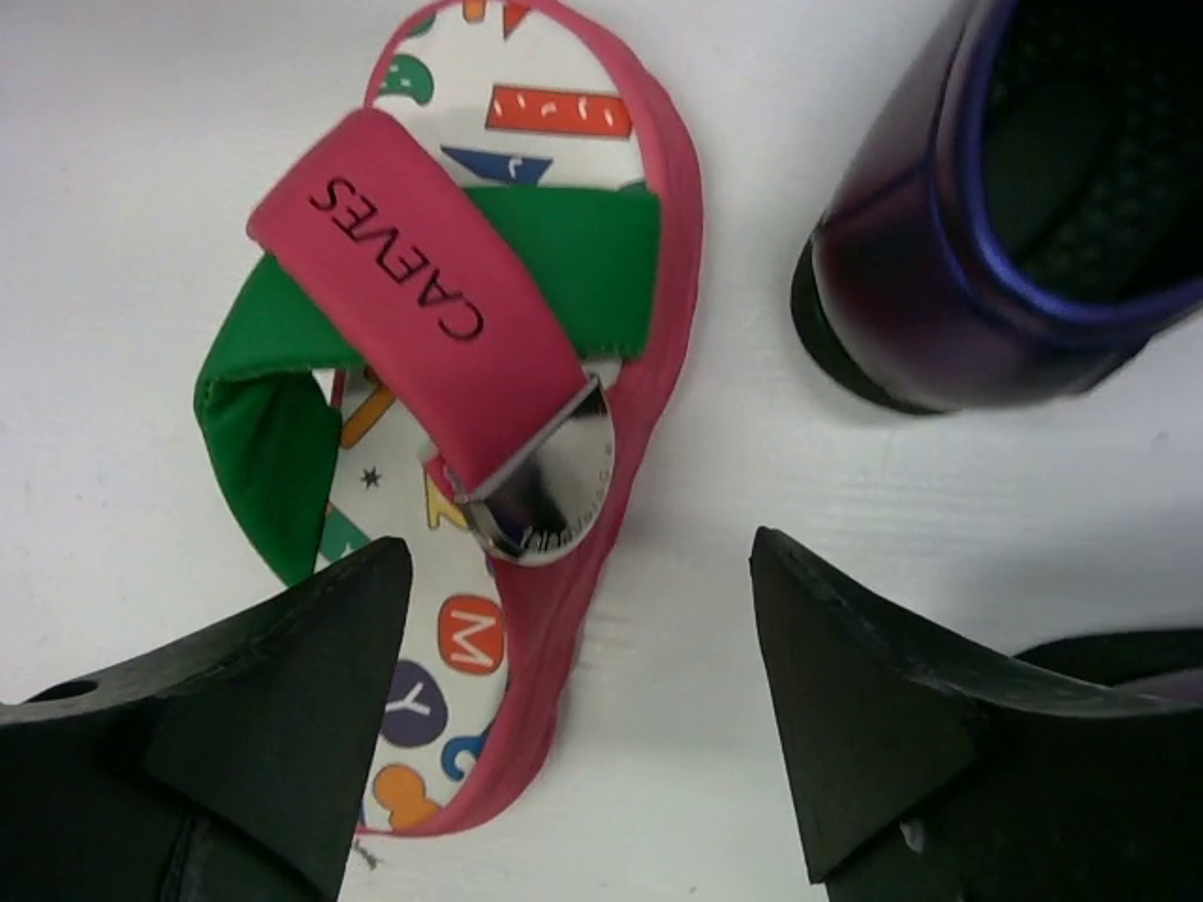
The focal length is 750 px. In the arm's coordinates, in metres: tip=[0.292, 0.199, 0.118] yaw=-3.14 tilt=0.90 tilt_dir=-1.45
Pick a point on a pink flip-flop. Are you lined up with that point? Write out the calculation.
Pink flip-flop: at (482, 245)
Where the gripper would land if lowered vertically: (634, 521)
Gap right in the picture ≈ -0.023 m
Gap up in the picture ≈ 0.066 m
Picture right, in the arm's axes = (cos(yaw), sin(yaw)) = (cos(-3.14), sin(-3.14)) = (-1.000, -0.002)
Picture up, in the arm's axes = (-sin(yaw), cos(yaw)) = (0.002, -1.000)
Move = gap right · picture right + gap up · picture up = -0.023 · (-1.000, -0.002) + 0.066 · (0.002, -1.000) = (0.023, -0.066) m
New position = tip + move = (0.292, 0.199) + (0.023, -0.066) = (0.315, 0.133) m
Distance to move = √(0.023² + (-0.066)²) = 0.070 m
Lined up (within 0.02 m)? 0.070 ≥ 0.02, so no
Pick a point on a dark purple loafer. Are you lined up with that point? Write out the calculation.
Dark purple loafer: at (953, 254)
Where the gripper would land if lowered vertically: (634, 521)
Gap right in the picture ≈ 0.071 m
Gap up in the picture ≈ 0.054 m
Picture right, in the arm's axes = (cos(yaw), sin(yaw)) = (cos(-3.14), sin(-3.14)) = (-1.000, -0.002)
Picture up, in the arm's axes = (-sin(yaw), cos(yaw)) = (0.002, -1.000)
Move = gap right · picture right + gap up · picture up = 0.071 · (-1.000, -0.002) + 0.054 · (0.002, -1.000) = (-0.071, -0.054) m
New position = tip + move = (0.292, 0.199) + (-0.071, -0.054) = (0.221, 0.145) m
Distance to move = √((-0.071)² + (-0.054)²) = 0.089 m
Lined up (within 0.02 m)? 0.089 ≥ 0.02, so no
